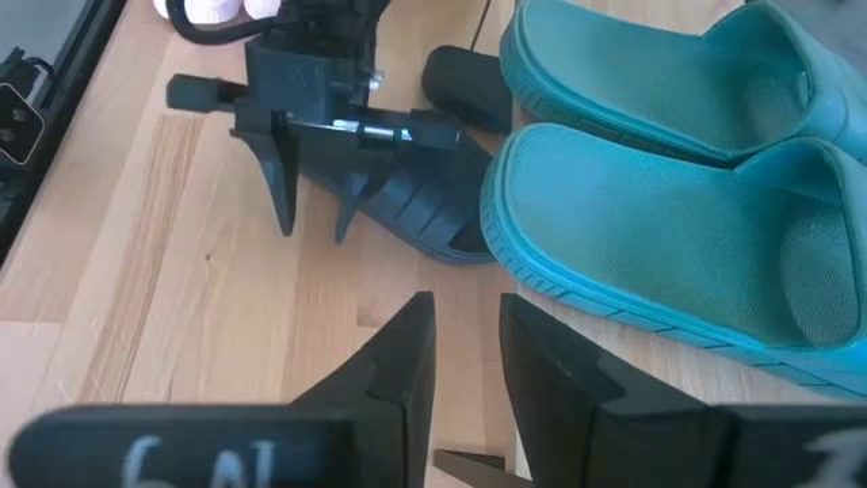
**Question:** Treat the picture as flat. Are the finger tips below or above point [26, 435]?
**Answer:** above

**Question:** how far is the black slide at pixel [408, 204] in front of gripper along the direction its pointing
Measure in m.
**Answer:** 0.210 m

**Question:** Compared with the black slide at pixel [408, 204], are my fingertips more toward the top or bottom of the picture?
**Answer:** bottom

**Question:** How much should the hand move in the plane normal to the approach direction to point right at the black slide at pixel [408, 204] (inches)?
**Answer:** 1.1 in left / 1.1 in down

